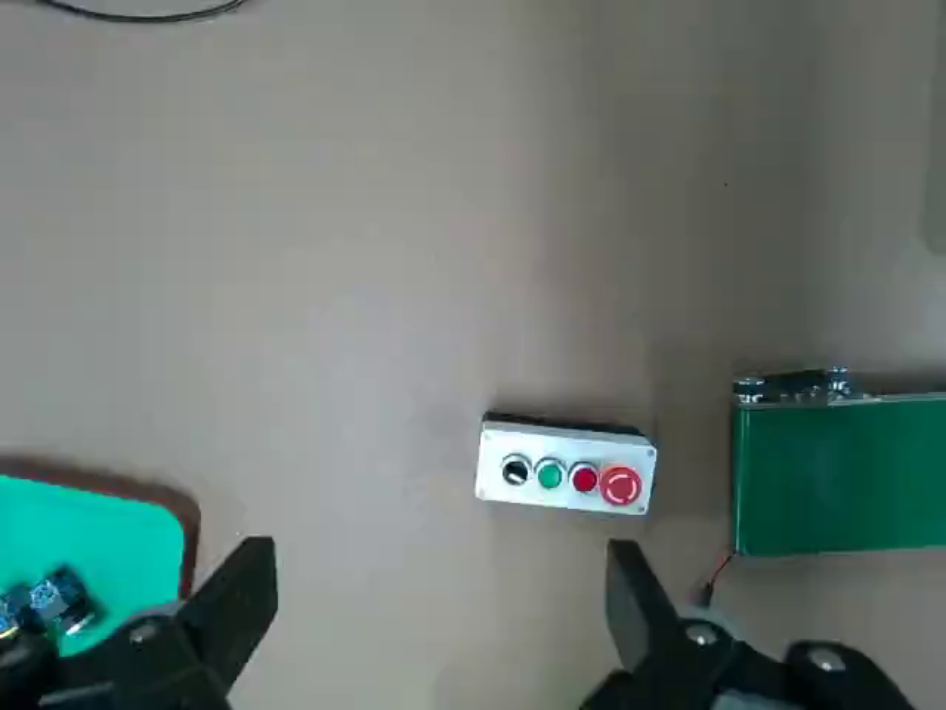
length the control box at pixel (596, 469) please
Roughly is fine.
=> 17 centimeters.
